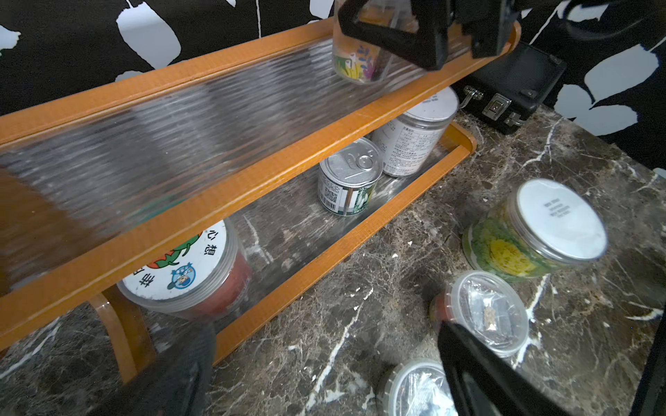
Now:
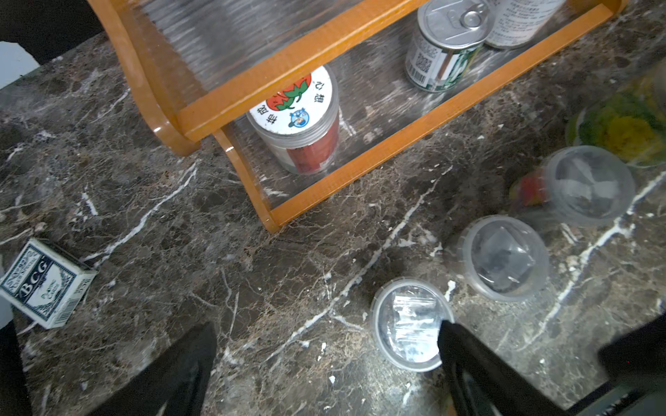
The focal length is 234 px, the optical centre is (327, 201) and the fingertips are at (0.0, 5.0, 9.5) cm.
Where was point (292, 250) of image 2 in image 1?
out of view
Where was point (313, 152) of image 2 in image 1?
[209, 304]
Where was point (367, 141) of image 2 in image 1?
[286, 268]
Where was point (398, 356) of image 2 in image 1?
out of view
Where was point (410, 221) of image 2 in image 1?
[336, 363]
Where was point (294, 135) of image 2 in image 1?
[175, 299]
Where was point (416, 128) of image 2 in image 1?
[332, 254]
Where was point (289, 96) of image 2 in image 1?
[175, 249]
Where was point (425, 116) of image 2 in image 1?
[340, 241]
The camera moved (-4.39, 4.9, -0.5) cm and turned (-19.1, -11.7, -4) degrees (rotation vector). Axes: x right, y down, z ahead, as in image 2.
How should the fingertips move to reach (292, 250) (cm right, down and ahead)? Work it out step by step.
Match in image 1: out of view, so can't triangulate
Estimated depth: about 27.8 cm
Right of the camera: about -4.2 cm
Down from the camera: about 5.5 cm
From the fingertips = (right, down, depth) - fingertips = (-4.2, 5.5, 27.8) - (0.0, 5.0, 9.5) = (-4.2, 0.5, 18.3) cm
Between the fingers? no
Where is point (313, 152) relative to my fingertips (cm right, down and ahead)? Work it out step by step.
Match in image 1: (209, 304)
Lens distortion: small, but non-square pixels can throw off triangulation
Estimated depth: about 22.6 cm
Right of the camera: about -1.3 cm
Down from the camera: about -4.5 cm
From the fingertips = (right, down, depth) - fingertips = (-1.3, -4.5, 22.6) - (0.0, 5.0, 9.5) = (-1.3, -9.5, 13.1) cm
Between the fingers? no
